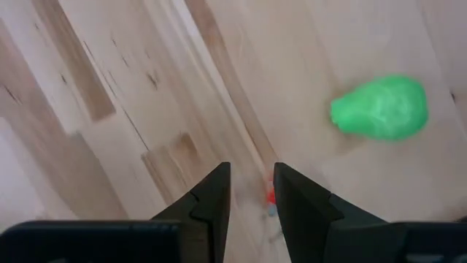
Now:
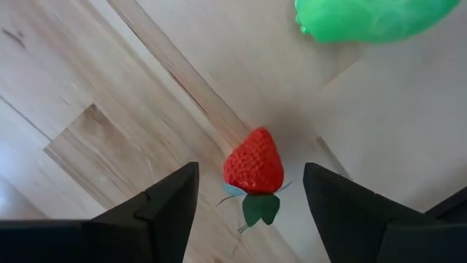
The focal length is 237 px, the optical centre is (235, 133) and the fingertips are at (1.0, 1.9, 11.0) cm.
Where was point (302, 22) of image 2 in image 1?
[334, 116]
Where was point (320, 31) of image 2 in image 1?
[344, 124]
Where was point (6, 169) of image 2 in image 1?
[106, 163]
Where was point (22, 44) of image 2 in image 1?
[155, 85]
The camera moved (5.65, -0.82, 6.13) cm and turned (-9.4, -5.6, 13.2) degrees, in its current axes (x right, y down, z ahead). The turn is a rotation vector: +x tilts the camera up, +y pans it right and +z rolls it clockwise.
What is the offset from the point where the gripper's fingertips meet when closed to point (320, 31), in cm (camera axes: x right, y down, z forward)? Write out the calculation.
Match in image 1: (344, 124)
Lens distortion: small
With the camera's turn undone = (344, 124) rotated by (9.4, 5.6, -13.2) degrees = (367, 53)
Disparity in x = 367 − 320 = 47 px
Pixels from centre = 367 − 235 = 132 px
Depth = (focal length × move right − pixels from centre × move ahead) / disparity = (237 × 5.65 − 132 × 6.13) / 47 = (1339.05 − 809.16) / 47 = 529.89 / 47 = 11.3 cm
Right of the camera = (x − centre x) × depth / focal length = (320 − 235) × 11.3 / 237 = 4.1 cm
Down from the camera = (y − centre y) × depth / focal length = (31 − 133) × 11.3 / 237 = -4.9 cm
From the fingertips = (right, down, depth) − fingertips = (4.1, -4.9, 11.3) − (1.0, 1.9, 11.0) = (3.1, -6.8, 0.3) cm
Is that point where the fingertips would close? no
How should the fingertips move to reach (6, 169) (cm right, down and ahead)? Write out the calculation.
Match in image 1: (106, 163)
Lens distortion: small
With the camera's turn undone = (106, 163) rotated by (9.4, 5.6, -13.2) degrees = (141, 148)
Disparity in x = 141 − 6 = 135 px
Pixels from centre = 141 − 235 = -94 px
Depth = (focal length × move right − pixels from centre × move ahead) / disparity = (237 × 5.65 − (-94) × 6.13) / 135 = (1339.05 − (-576.22)) / 135 = 1915.27 / 135 = 14.2 cm
Right of the camera ≈ -13.9 cm
Down from the camera ≈ 2.2 cm
From the fingertips = (right, down, depth) − fingertips = (-13.9, 2.2, 14.2) − (1.0, 1.9, 11.0) = (-14.9, 0.3, 3.2) cm
Is that point where the fingertips would close? no
